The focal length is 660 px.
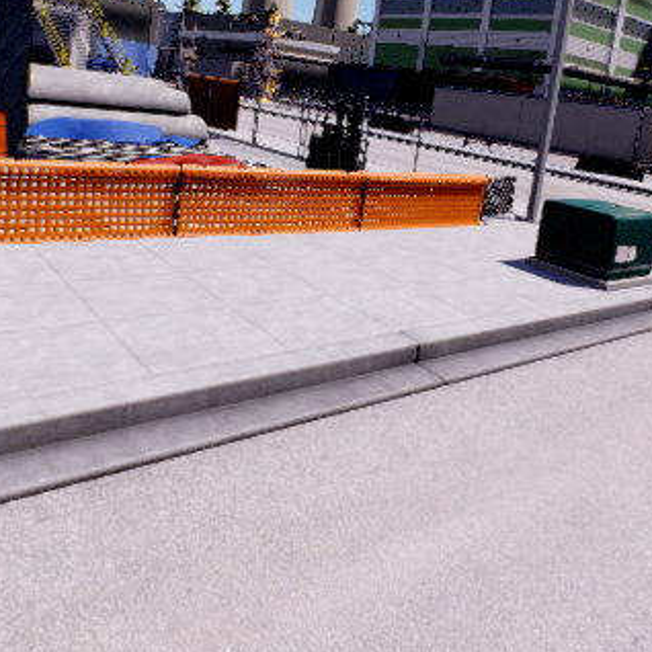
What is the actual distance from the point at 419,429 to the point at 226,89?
22.0 metres

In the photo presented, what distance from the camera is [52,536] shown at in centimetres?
411

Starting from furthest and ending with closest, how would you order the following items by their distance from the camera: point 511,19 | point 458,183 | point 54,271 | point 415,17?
point 415,17, point 511,19, point 458,183, point 54,271

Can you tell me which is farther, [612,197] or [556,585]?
[612,197]

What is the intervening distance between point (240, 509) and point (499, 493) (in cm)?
177

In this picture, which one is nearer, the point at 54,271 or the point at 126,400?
the point at 126,400

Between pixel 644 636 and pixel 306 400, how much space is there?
2.91 metres

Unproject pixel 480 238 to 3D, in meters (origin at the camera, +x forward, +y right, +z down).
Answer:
(11.82, 2.90, -1.64)

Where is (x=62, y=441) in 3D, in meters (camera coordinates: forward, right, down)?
(4.83, -1.71, 0.70)

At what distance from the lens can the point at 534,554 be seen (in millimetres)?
4230

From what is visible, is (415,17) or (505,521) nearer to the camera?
(505,521)

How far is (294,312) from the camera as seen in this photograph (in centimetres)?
707

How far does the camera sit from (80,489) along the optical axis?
451 cm

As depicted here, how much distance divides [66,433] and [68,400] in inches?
8.6

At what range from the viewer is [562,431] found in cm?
573

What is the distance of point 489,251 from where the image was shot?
1091 centimetres

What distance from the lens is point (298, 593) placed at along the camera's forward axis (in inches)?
151

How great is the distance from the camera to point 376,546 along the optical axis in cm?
421

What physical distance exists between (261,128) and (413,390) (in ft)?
102

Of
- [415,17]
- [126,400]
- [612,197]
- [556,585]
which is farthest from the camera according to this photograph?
[415,17]

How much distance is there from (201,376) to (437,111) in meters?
38.8

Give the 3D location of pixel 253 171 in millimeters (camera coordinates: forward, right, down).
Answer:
(9765, -1060, -2365)

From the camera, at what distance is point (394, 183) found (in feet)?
37.4
